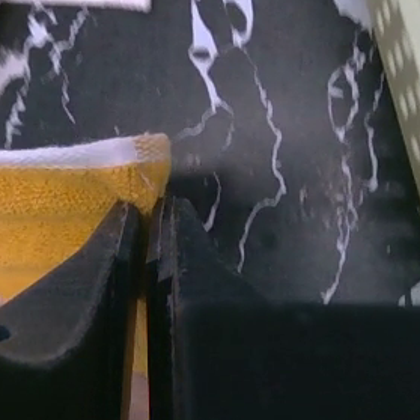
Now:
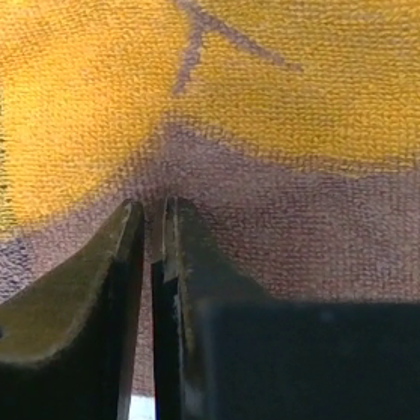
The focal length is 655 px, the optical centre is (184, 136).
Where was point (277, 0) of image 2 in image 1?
hidden
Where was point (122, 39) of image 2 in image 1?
hidden
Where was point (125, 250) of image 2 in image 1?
on the gripper
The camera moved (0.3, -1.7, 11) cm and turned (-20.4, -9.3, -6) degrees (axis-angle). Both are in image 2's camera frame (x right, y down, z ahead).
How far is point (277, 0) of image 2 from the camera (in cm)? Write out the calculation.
Same point in image 1: hidden, so can't triangulate
Depth by eye ≈ 13.1 cm
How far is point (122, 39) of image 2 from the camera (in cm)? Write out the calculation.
Same point in image 1: hidden, so can't triangulate
Depth by eye ≈ 14.4 cm
